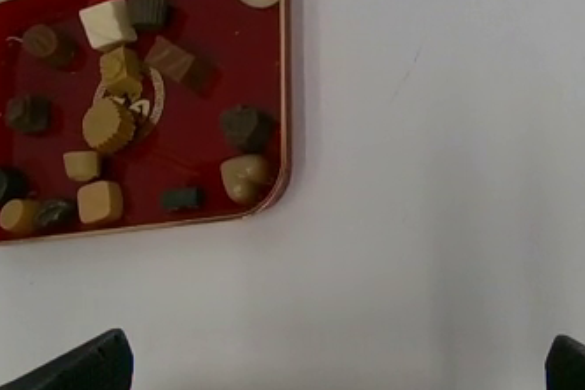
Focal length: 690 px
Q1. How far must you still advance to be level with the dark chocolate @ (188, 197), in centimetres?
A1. The dark chocolate @ (188, 197) is 19.7 centimetres ahead.

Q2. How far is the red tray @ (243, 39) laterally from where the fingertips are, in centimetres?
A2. Roughly 5.9 centimetres left for the red tray @ (243, 39).

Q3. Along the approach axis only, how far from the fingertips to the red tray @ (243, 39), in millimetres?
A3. The red tray @ (243, 39) is 274 millimetres ahead.

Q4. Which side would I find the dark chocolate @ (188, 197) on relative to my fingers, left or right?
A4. Left, I think.

